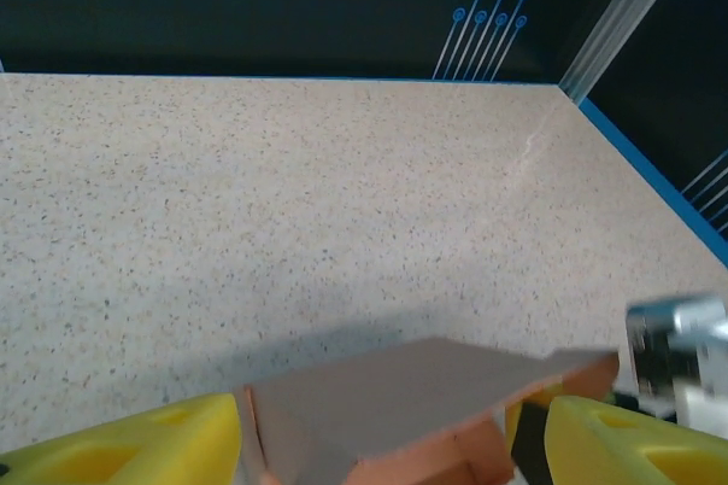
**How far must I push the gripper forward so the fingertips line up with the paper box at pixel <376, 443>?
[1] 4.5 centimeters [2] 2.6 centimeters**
1

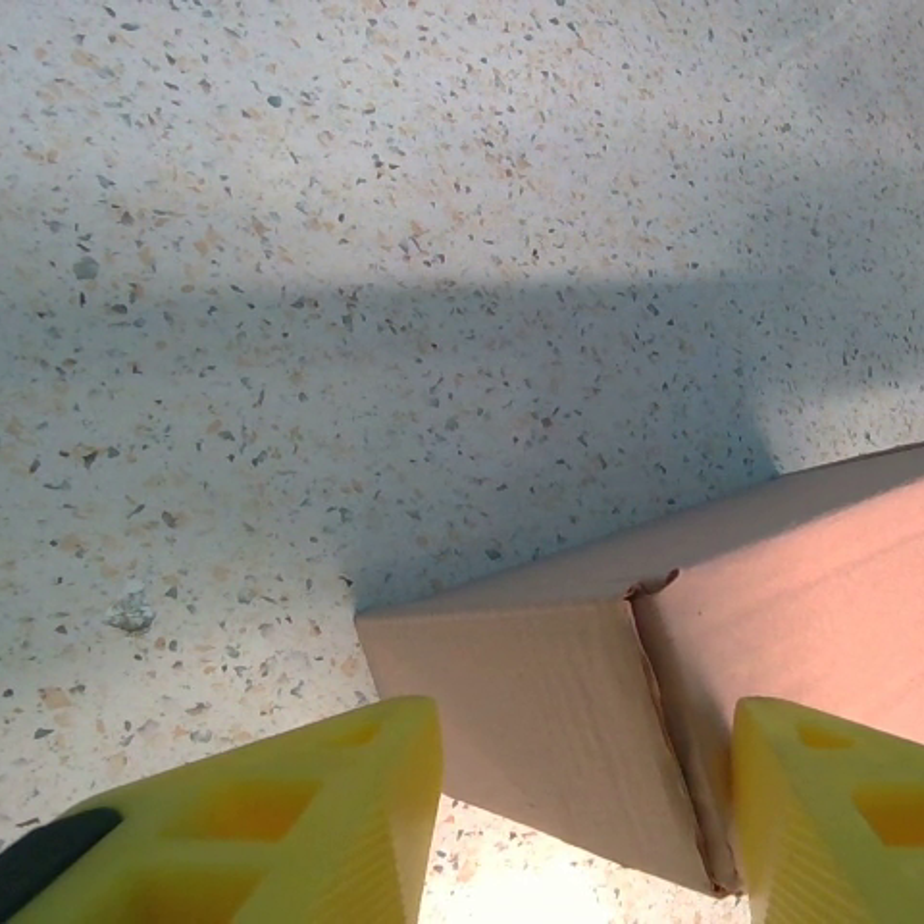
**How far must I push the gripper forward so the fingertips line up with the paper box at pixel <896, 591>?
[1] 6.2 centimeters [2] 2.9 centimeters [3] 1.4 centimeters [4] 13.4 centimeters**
2

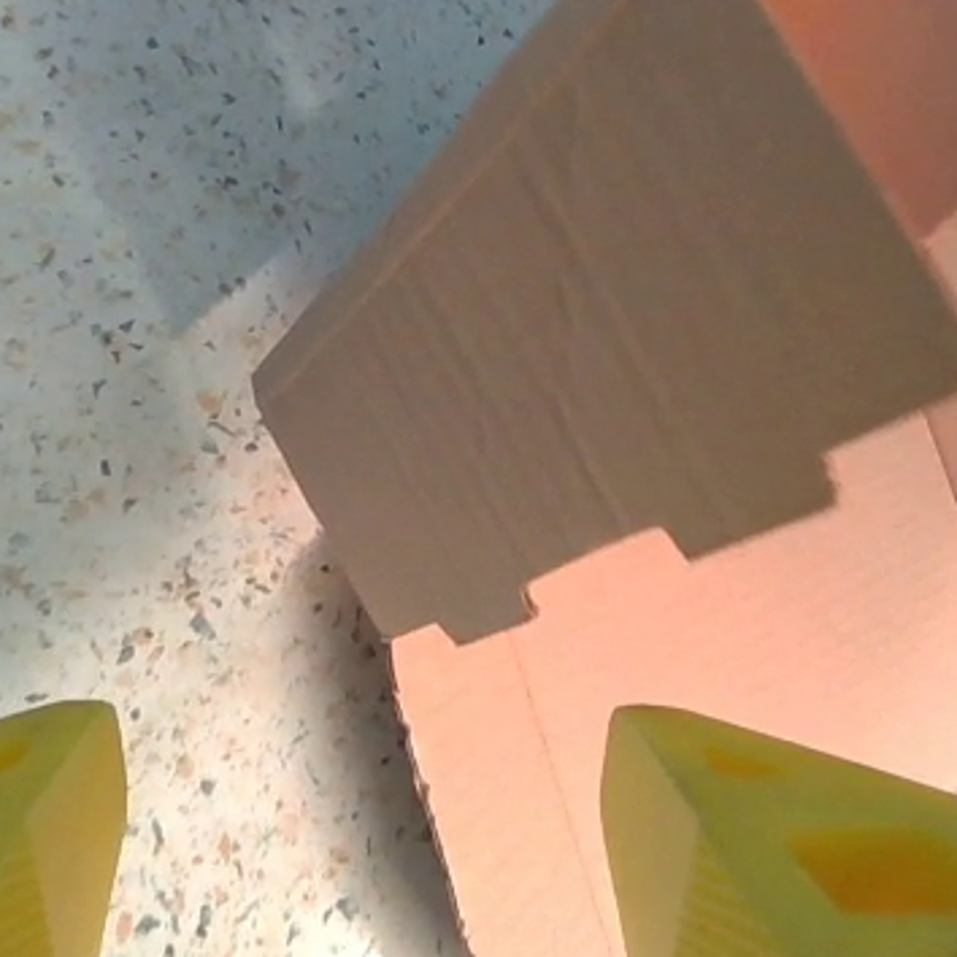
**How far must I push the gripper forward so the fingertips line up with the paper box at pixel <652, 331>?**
1.6 centimeters

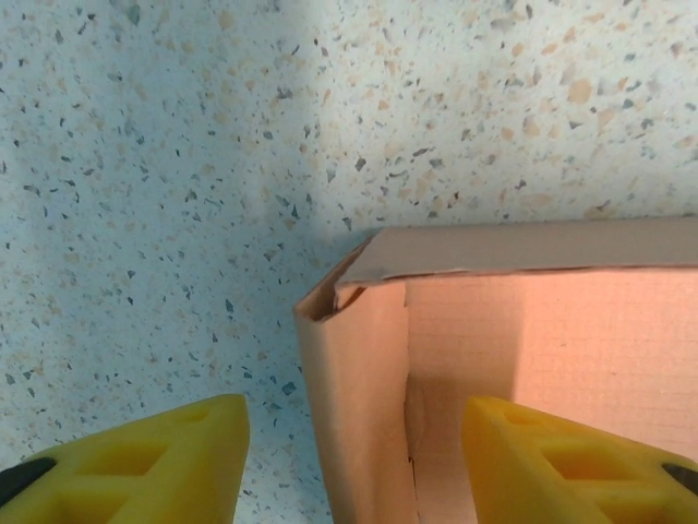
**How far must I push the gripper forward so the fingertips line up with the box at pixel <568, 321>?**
1.0 centimeters

